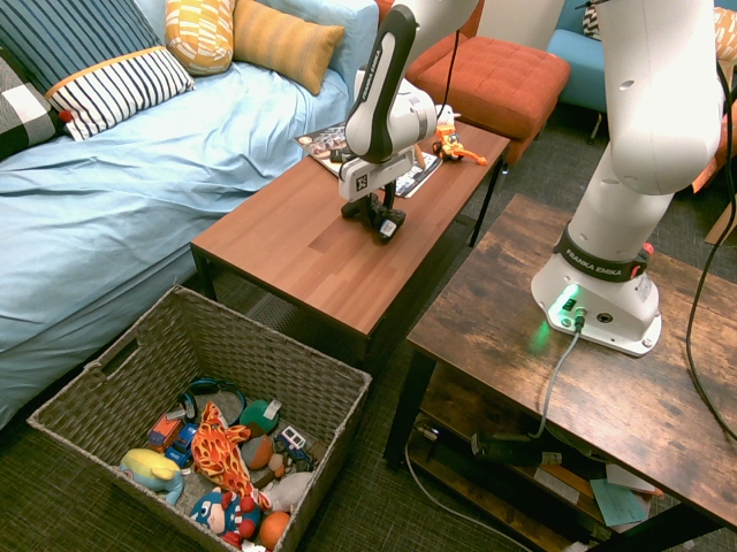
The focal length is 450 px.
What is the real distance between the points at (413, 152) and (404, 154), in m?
0.022
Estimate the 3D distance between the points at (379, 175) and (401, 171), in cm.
6.9
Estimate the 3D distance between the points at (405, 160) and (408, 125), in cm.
22.8
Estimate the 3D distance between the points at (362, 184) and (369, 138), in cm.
18.7
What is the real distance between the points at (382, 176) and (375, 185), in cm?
2.5
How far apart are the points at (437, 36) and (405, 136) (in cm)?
16.6
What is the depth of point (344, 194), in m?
0.938
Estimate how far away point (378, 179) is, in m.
0.966
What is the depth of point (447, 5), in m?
0.623
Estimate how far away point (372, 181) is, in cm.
95.5
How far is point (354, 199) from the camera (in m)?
0.943
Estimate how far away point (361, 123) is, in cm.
75.8
